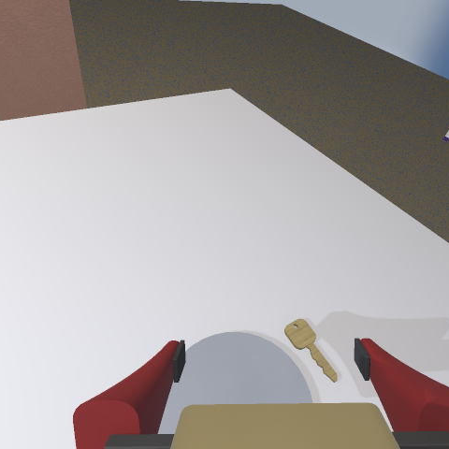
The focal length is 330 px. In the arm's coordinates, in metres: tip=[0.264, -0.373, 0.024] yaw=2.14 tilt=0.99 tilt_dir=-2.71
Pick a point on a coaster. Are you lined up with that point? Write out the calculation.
Coaster: pixel (234, 376)
Going straight down, the gripper lands at: (248, 394)
Error right in the image: about -0.010 m
Error up in the image: about 0.012 m
Image right, in the arm's axes = (cos(yaw), sin(yaw)) = (cos(2.14), sin(2.14)) = (-0.539, 0.842)
Image up, in the arm's axes = (-sin(yaw), cos(yaw)) = (-0.842, -0.539)
Move = error right * image right + error up * image up = -0.010 * (-0.539, 0.842) + 0.012 * (-0.842, -0.539) = (-0.005, -0.015) m
New position = tip + move = (0.264, -0.373) + (-0.005, -0.015) = (0.259, -0.388) m
Length of the move = sqrt((-0.005)^2 + (-0.015)^2) = 0.016 m
Lined up (within 0.02 m)? 0.016 < 0.02, so yes
